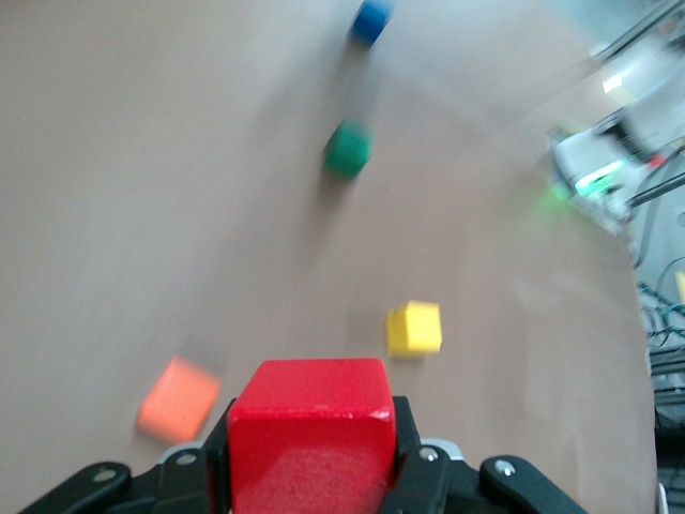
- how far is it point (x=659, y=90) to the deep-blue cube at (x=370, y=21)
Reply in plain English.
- The distance is about 573 mm.
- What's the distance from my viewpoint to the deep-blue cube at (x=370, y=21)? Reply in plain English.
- That's 744 mm.
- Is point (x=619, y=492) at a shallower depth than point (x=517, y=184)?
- Yep
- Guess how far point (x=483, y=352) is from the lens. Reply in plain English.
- Somewhere near 613 mm.
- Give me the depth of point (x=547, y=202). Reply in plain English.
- It's roughly 858 mm from the lens.
